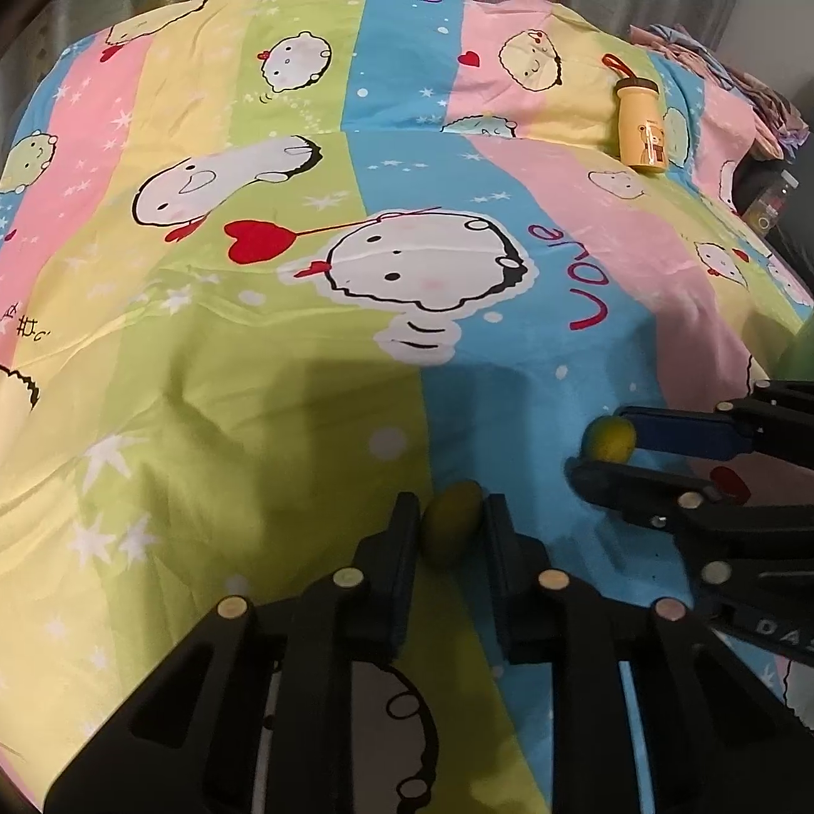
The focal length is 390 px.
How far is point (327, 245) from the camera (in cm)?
17.5
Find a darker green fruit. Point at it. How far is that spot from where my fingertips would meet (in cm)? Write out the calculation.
Where the fingertips would meet: pixel (455, 509), depth ≈ 13.1 cm
Darker green fruit: pixel (450, 523), depth ≈ 11.2 cm
Forward = object depth - fingertip depth = 11.2 - 13.1 = -1.9 cm
Right of the fingertips ≈ -0.2 cm
Down from the fingertips ≈ 0.0 cm
Total distance = √(forward² + right² + down²) = √((-1.9)² + (-0.2)² + 0.0²) = 1.9 cm
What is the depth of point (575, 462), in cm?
14.3
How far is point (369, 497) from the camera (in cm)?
11.8
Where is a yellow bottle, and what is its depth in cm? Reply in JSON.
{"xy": [641, 135], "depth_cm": 36.1}
